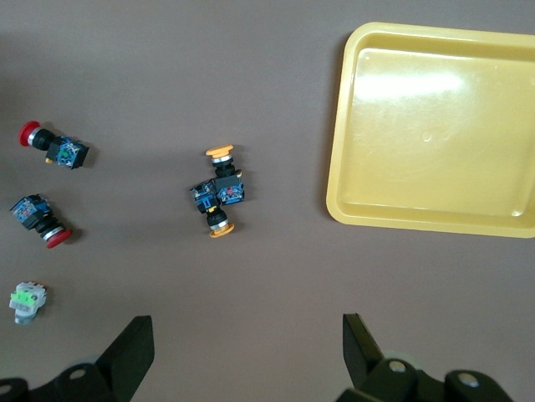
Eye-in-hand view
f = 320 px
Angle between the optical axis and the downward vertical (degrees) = 14
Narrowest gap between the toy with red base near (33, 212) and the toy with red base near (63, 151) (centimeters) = 5.9
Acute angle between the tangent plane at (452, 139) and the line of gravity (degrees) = 90
